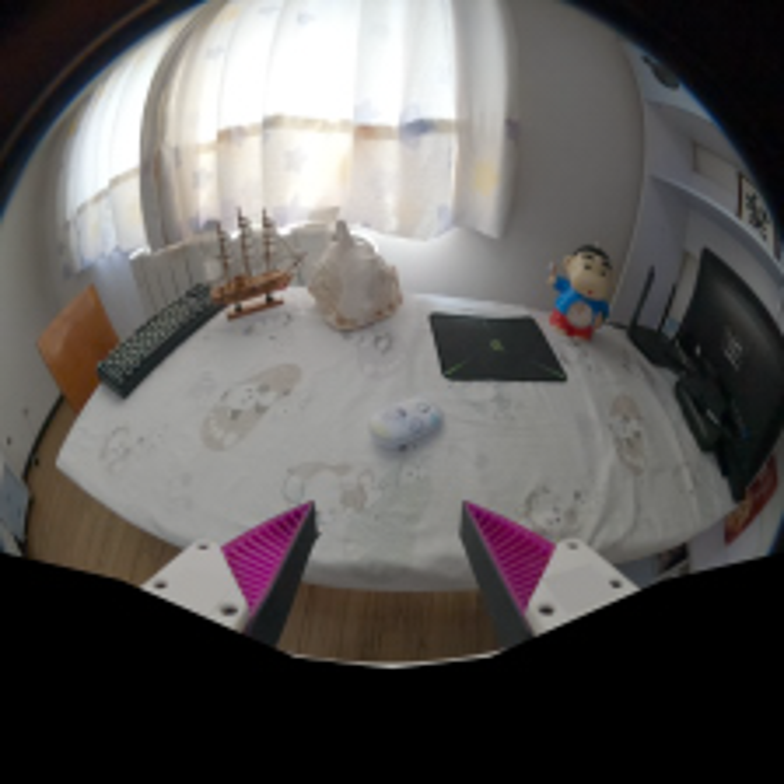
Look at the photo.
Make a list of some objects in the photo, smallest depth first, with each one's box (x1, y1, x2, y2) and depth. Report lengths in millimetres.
- black keyboard: [98, 284, 224, 399], 464 mm
- large seashell: [308, 220, 402, 329], 535 mm
- wooden model ship: [210, 210, 304, 318], 562 mm
- cartoon boy figurine: [546, 245, 612, 340], 564 mm

